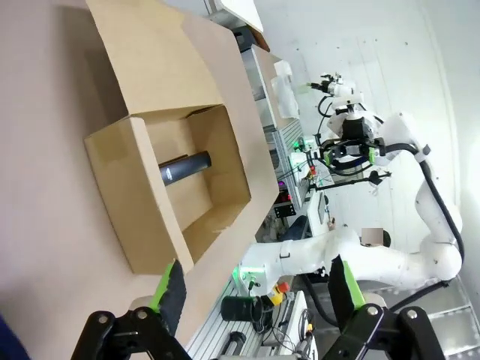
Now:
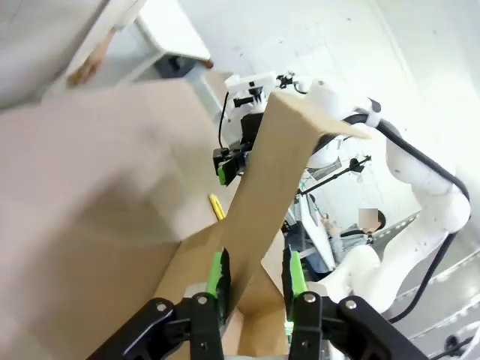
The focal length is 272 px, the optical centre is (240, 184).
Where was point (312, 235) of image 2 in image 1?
[313, 230]
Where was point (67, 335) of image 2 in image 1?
[74, 106]
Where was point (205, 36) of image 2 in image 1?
[269, 23]
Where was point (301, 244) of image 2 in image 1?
[300, 235]
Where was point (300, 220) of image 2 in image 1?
[306, 211]
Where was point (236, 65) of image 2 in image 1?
[291, 56]
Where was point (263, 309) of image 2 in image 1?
[230, 201]
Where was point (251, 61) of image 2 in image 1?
[305, 57]
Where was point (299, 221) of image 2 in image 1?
[305, 212]
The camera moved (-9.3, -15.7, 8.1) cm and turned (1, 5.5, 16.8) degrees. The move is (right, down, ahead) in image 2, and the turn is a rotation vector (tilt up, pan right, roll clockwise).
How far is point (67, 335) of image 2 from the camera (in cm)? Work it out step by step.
In image 1: (74, 106)
Lens distortion: too large to triangulate
Depth by eye ≈ 17.8 cm
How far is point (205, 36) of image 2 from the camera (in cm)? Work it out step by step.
In image 1: (269, 23)
Lens distortion: too large to triangulate
Depth by eye ≈ 281.1 cm
